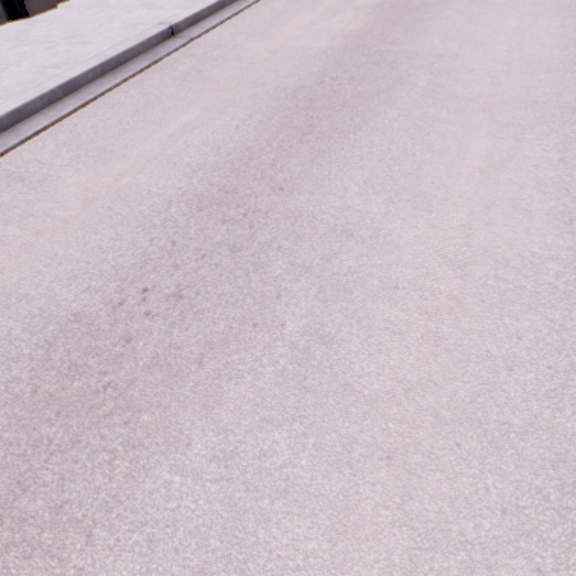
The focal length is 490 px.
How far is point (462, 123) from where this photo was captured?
594 centimetres

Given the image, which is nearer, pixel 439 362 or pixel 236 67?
pixel 439 362

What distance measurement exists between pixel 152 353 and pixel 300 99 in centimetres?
473

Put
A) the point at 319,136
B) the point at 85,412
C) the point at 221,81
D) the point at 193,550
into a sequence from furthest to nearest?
the point at 221,81, the point at 319,136, the point at 85,412, the point at 193,550

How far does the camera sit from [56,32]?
31.4ft

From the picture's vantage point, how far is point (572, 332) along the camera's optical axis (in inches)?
132

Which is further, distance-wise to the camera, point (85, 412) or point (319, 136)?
point (319, 136)

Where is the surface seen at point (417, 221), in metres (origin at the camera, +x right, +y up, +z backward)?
(1.17, 0.60, -4.48)

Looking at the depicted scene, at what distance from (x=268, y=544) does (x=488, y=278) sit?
8.45 feet

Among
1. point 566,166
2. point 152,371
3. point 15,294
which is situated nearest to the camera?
point 152,371

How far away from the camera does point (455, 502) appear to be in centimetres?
253

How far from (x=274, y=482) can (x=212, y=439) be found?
476mm

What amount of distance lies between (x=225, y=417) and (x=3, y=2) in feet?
37.4

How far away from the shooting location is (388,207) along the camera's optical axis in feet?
15.4

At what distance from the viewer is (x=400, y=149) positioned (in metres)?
5.55

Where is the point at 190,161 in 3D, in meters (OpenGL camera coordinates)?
(-1.13, 1.45, -5.67)

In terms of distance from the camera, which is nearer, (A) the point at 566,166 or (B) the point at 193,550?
(B) the point at 193,550

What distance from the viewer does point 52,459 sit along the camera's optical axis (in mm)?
2865

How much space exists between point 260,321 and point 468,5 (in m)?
9.45

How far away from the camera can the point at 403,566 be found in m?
2.31

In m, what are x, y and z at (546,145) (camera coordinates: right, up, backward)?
(2.81, 1.55, -5.40)

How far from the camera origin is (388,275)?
12.9 feet

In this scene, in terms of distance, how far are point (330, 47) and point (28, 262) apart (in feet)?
21.2
